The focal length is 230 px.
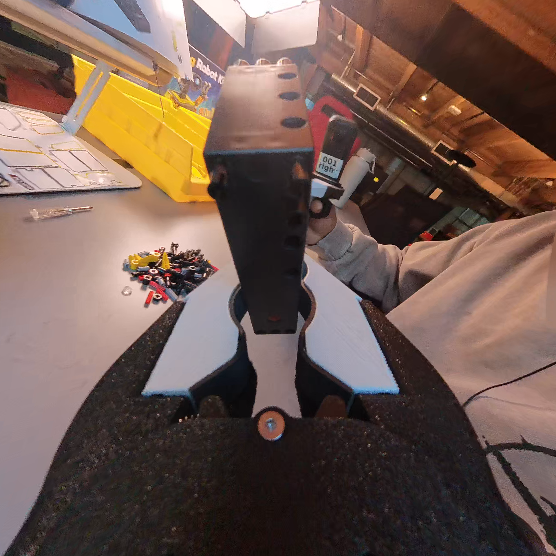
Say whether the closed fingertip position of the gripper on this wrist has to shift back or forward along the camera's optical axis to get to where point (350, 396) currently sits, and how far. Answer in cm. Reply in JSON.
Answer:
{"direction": "back", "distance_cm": 9.0}

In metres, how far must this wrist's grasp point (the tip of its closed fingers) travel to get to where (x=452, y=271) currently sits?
0.330

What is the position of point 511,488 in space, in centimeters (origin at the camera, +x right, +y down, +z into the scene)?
(18.1, 16.3, 18.0)

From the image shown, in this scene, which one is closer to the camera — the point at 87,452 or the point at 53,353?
the point at 87,452

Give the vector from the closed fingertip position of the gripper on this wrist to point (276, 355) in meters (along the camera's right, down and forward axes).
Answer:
(-0.001, 0.102, 0.113)

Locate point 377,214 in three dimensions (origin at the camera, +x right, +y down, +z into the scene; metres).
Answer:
(0.627, -0.404, 1.475)

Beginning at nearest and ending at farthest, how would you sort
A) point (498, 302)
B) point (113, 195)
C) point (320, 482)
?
point (320, 482) < point (498, 302) < point (113, 195)

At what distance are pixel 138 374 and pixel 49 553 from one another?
0.034 m

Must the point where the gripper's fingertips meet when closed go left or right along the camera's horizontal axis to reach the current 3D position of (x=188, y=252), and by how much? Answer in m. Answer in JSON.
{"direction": "left", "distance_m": 0.122}

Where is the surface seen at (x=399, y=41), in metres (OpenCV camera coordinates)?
(1.599, -3.120, 3.078)

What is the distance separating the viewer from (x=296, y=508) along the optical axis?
4.1cm

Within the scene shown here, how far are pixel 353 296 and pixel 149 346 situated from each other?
78 mm

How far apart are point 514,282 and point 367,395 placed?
0.335 meters

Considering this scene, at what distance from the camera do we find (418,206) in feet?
4.141

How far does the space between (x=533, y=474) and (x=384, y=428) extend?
23.4 centimetres

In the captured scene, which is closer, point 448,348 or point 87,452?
point 87,452

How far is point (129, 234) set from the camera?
0.948 ft

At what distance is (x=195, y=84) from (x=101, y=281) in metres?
0.618

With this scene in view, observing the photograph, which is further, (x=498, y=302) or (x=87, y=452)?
(x=498, y=302)

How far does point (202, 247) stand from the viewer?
0.351m

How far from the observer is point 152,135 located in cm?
38.1

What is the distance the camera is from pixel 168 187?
1.337 feet

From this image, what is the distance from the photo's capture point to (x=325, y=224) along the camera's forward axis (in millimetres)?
386

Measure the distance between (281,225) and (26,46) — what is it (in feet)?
6.854

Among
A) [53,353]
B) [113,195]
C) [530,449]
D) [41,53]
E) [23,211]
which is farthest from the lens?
[41,53]

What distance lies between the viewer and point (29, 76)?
1751mm

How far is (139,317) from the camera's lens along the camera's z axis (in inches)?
8.37
